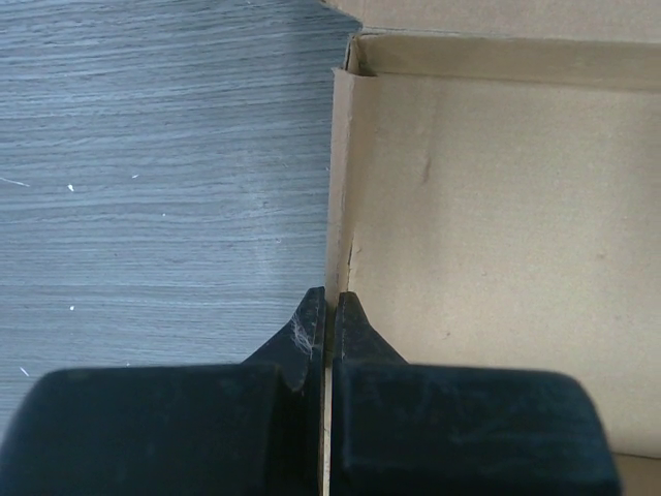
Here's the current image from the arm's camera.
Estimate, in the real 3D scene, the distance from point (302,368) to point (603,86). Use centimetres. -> 15.1 cm
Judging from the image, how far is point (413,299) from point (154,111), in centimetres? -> 14.6 cm
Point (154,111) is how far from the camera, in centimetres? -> 17.8 cm
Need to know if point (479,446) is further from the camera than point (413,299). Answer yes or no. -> no
